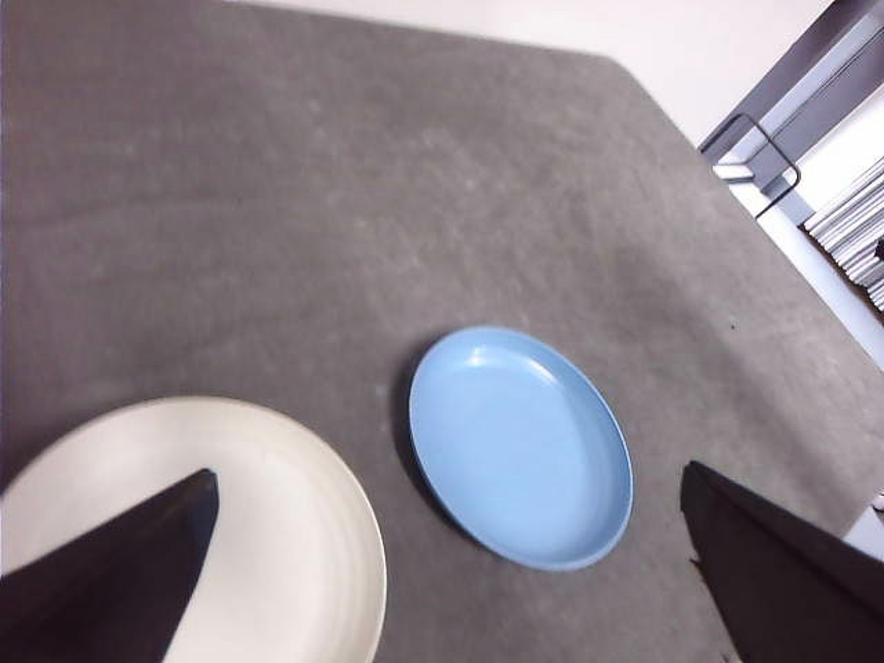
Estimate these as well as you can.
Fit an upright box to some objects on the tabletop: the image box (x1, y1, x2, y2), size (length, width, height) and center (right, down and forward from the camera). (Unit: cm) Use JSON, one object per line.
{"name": "blue plate", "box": [410, 327, 633, 570], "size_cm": [19.5, 18.1, 2.2], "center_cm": [6.3, 8.6, 49.6]}

